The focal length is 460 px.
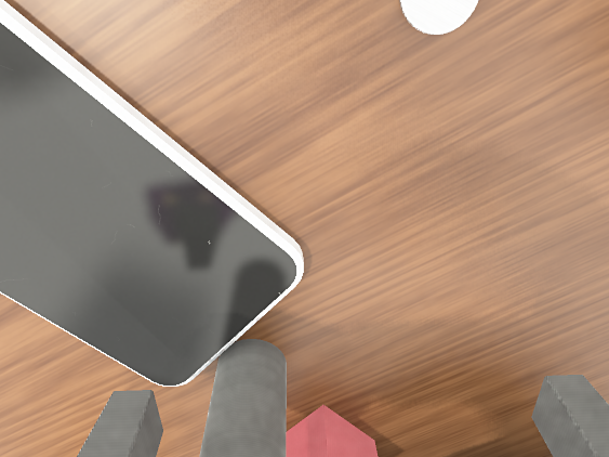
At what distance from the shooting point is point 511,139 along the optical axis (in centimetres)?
12.5

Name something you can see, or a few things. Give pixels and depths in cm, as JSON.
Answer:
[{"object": "cylinder", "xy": [246, 426], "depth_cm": 12.1}, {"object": "phone", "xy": [103, 209], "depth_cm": 12.2}, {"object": "coin", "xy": [438, 2], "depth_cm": 10.8}]

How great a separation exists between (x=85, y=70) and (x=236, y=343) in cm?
9.2

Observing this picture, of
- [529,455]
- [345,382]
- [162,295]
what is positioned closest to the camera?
[162,295]

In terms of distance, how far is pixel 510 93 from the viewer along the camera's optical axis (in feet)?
0.39

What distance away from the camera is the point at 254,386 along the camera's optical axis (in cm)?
13.5

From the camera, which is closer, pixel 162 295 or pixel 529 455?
pixel 162 295

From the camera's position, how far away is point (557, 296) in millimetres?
149

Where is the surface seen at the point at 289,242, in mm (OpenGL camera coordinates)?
(-4, -4, -131)

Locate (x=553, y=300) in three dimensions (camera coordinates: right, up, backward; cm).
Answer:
(8.3, -2.4, -15.0)

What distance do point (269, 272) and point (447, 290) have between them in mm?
59

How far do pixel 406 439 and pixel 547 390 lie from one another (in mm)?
91

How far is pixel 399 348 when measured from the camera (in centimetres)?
15.7

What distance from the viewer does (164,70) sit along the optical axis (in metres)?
0.12

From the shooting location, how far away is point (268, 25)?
0.11 metres

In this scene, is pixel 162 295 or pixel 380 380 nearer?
pixel 162 295

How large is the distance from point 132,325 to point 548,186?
0.13m

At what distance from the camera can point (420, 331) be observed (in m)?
0.15
